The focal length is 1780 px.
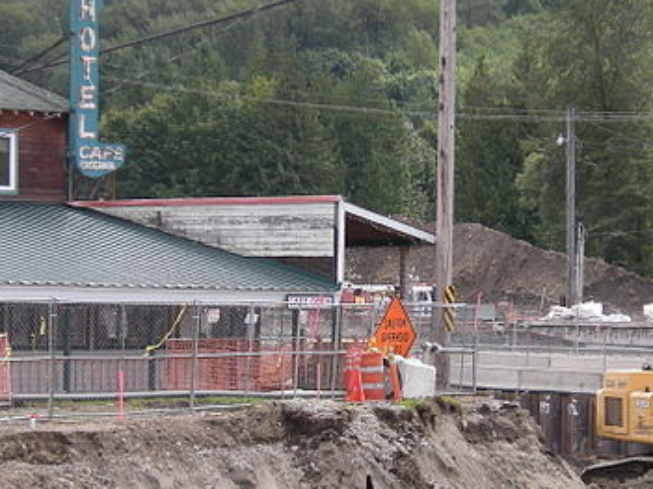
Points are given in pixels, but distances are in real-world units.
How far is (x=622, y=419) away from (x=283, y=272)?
25.8 ft

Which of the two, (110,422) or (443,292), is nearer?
(110,422)

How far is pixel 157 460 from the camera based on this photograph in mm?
23408

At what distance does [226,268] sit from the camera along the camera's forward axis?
3552 centimetres

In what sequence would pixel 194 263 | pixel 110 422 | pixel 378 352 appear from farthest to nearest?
pixel 194 263, pixel 378 352, pixel 110 422

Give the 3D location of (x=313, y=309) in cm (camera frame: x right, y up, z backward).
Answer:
(-21, -106, -2909)

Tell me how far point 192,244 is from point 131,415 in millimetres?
12365

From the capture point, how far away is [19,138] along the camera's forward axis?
123 feet

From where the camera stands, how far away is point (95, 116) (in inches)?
1511

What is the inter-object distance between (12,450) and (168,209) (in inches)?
666

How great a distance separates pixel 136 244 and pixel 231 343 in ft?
25.7

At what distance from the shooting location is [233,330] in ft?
105

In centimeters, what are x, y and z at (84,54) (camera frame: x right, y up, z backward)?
(-518, 406, -3854)

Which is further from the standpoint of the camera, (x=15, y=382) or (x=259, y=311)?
(x=259, y=311)

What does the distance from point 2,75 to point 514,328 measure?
18.3m

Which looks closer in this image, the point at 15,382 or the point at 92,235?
the point at 15,382

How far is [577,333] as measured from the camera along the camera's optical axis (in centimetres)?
5311

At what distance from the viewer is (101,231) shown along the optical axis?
36.5 meters

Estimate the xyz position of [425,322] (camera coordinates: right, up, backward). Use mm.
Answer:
(2041, -1618, -36796)

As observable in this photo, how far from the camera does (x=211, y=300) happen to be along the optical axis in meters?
33.5

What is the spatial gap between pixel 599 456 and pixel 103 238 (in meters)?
12.0

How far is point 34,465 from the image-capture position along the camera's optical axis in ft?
71.8

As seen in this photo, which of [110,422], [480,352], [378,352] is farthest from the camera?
[480,352]
